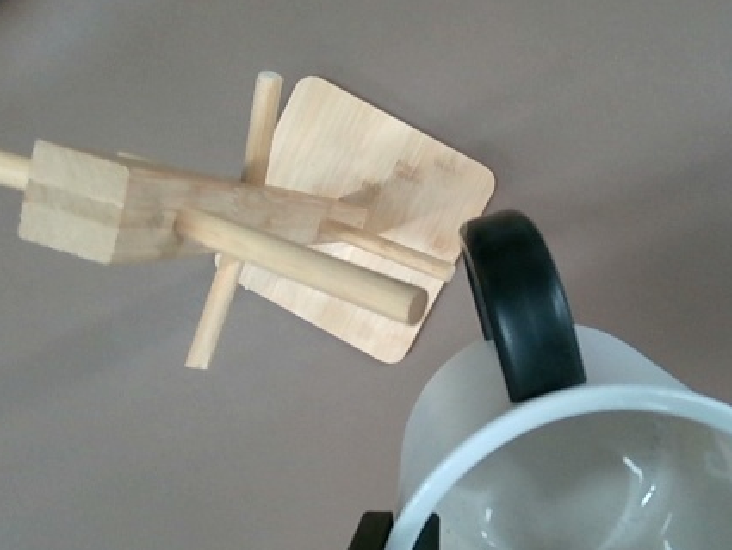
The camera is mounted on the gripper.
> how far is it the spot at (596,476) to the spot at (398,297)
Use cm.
That's roughly 9 centimetres.
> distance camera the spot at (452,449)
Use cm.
Roughly 13 centimetres from the viewpoint.
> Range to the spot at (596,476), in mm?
About 196 millimetres from the camera.
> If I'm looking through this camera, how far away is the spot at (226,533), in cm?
Depth: 54 centimetres.
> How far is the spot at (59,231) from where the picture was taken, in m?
0.17 metres or so.
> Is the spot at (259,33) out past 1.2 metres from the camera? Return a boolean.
False
